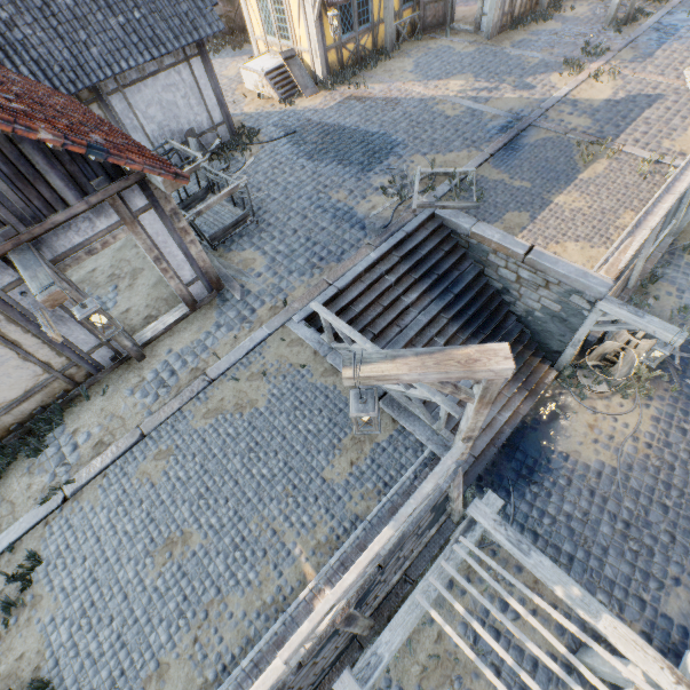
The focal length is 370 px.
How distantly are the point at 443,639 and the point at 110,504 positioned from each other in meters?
6.53

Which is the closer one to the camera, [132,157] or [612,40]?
[132,157]

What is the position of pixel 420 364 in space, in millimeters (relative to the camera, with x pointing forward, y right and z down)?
(3262, 675, 171)

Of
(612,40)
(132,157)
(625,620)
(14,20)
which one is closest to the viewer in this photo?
(132,157)

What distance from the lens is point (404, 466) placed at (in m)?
5.72

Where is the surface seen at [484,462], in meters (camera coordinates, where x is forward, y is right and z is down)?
(8.55, 3.26, 2.74)

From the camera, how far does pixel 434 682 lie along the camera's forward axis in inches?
267

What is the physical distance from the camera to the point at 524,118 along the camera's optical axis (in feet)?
34.6

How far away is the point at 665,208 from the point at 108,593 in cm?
1252

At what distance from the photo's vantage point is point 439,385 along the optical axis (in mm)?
3611

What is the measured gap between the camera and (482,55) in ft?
43.7

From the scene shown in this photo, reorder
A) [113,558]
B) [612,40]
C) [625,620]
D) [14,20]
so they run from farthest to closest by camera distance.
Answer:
[612,40], [14,20], [625,620], [113,558]

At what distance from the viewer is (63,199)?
5.11 m

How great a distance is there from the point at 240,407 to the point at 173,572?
8.38 feet

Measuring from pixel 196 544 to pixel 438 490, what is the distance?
368 centimetres

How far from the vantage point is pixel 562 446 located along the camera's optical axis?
868 centimetres

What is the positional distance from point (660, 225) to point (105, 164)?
1287 cm

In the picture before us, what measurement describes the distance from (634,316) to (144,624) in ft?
31.2

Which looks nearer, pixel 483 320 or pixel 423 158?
pixel 483 320

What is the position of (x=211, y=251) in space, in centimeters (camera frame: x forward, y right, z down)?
(910, -332, -234)

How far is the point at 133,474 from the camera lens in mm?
6216

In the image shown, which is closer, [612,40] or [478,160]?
[478,160]

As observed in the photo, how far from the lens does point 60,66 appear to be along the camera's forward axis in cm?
785
